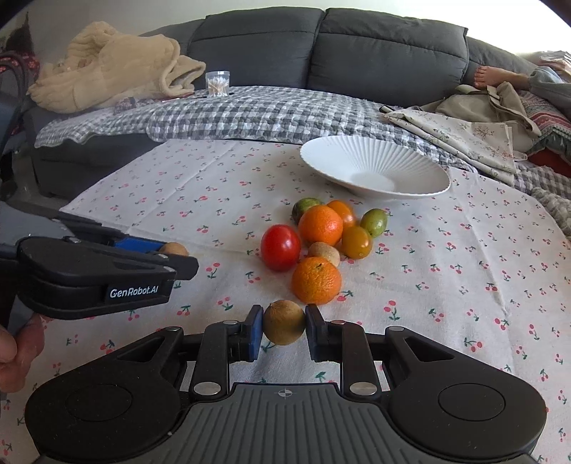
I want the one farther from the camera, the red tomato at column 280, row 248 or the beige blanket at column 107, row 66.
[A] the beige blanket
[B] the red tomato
[A]
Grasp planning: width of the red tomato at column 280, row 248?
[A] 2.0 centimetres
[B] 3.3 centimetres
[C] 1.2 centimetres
[B]
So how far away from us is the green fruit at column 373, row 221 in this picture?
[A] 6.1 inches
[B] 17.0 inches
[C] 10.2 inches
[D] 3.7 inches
[C]
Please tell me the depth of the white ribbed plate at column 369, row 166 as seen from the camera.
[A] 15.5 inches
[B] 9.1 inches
[A]
